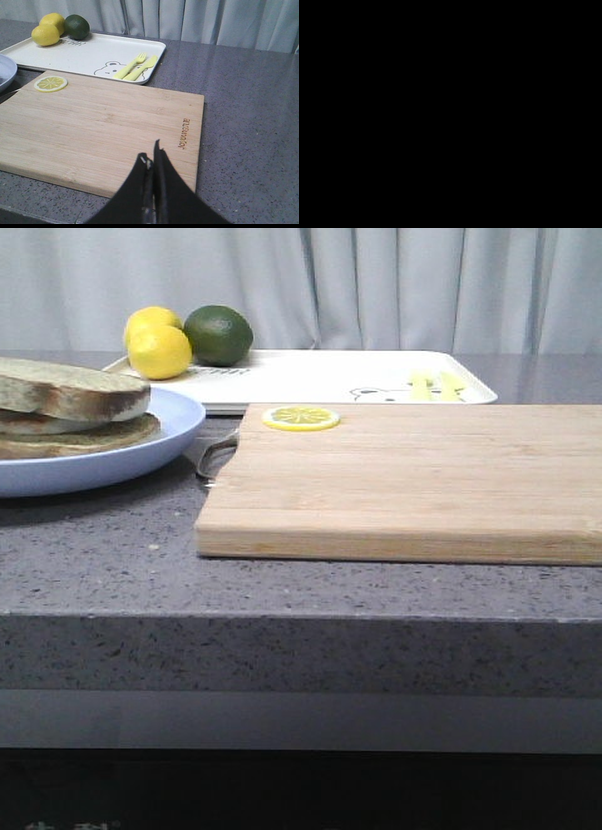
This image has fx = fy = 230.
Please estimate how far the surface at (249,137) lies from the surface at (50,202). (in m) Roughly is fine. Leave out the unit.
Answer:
0.30
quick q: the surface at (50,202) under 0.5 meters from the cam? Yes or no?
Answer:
Yes.
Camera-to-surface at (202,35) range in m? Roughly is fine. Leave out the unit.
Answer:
0.74
